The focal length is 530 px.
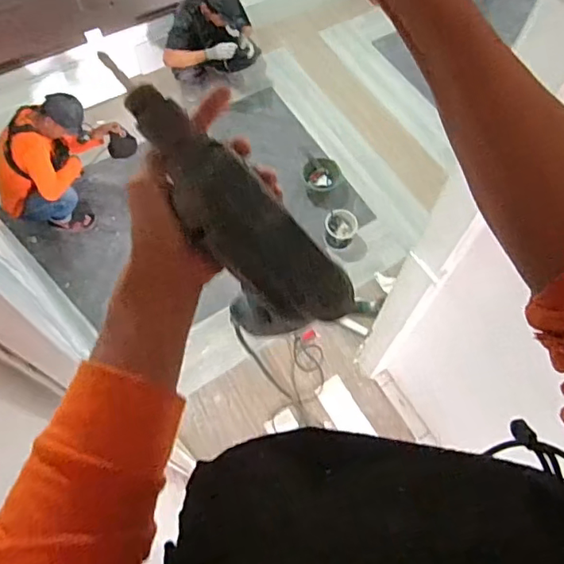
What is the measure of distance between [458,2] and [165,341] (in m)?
0.29

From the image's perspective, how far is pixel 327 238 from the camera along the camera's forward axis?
2803 millimetres

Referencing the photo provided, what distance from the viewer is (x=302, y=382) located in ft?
8.59

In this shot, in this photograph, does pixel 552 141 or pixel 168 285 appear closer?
pixel 552 141

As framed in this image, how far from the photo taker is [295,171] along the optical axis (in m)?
2.91

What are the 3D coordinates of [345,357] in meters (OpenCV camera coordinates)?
(0.306, 0.336, 2.598)

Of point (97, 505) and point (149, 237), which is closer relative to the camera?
point (97, 505)

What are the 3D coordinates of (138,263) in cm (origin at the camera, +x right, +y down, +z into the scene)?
(-9.9, -1.6, 37.4)

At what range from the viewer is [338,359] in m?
2.62

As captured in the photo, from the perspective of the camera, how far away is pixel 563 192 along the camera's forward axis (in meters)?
0.29

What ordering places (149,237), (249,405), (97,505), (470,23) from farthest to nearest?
(249,405)
(149,237)
(97,505)
(470,23)

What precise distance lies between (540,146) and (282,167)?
2.69m

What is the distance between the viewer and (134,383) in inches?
14.27

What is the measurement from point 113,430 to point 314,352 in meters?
2.33

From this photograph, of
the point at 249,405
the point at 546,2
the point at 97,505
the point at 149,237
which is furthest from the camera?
the point at 249,405

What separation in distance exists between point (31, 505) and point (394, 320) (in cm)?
181.2

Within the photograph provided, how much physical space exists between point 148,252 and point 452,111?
0.22 metres

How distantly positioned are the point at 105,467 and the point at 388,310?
1782mm

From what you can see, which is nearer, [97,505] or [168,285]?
[97,505]

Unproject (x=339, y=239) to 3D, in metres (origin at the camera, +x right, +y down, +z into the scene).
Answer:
(0.309, -0.240, 2.787)

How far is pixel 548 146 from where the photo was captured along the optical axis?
0.29m

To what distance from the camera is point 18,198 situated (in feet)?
8.24

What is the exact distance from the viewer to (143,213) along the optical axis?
1.217ft
